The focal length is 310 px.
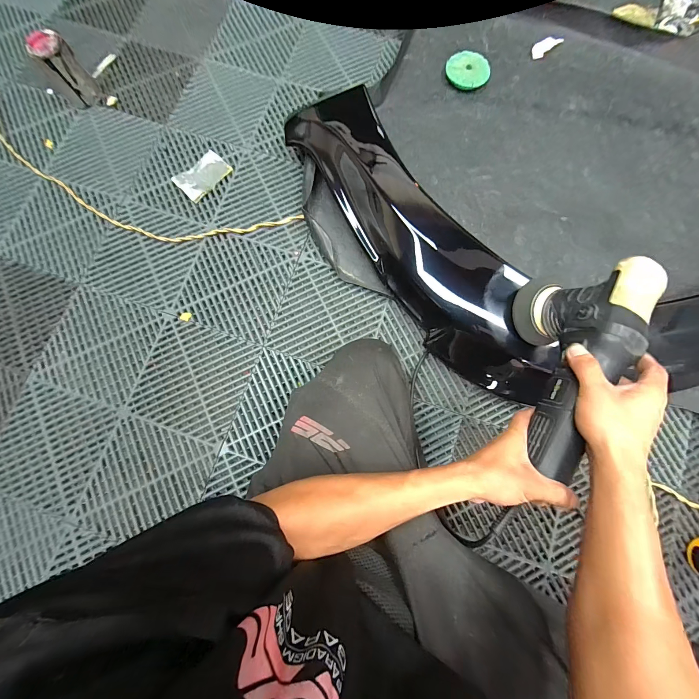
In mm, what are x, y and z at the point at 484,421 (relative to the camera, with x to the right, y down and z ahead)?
(249, 132, 573)

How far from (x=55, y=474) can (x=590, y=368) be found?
846 millimetres

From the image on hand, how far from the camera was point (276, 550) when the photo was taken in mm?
278

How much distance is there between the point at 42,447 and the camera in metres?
0.577

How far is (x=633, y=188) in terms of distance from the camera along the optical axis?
64.9 centimetres

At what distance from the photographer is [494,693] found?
0.320 m

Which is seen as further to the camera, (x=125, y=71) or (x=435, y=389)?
(x=125, y=71)

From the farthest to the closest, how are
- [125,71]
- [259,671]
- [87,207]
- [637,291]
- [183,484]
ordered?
[125,71] → [87,207] → [183,484] → [637,291] → [259,671]

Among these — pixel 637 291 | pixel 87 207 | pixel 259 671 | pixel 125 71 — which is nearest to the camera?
pixel 259 671

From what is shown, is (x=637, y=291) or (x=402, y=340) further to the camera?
(x=402, y=340)

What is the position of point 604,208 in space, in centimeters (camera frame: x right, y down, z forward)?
(52.8, -29.2, 64.5)

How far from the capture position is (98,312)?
2.042ft

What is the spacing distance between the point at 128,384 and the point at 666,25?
1400mm

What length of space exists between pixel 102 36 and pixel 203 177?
19.05 inches

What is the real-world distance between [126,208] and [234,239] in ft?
0.805

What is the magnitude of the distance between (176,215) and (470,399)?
70.7cm

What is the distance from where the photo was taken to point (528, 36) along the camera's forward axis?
2.337 feet

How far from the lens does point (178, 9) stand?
0.761 metres

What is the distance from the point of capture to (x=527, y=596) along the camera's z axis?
14.39 inches

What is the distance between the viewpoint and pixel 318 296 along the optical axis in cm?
62.4

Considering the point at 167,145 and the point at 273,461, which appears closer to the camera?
the point at 273,461

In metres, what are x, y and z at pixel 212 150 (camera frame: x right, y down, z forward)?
(-0.298, -0.432, 0.677)

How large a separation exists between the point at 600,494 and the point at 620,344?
0.162m
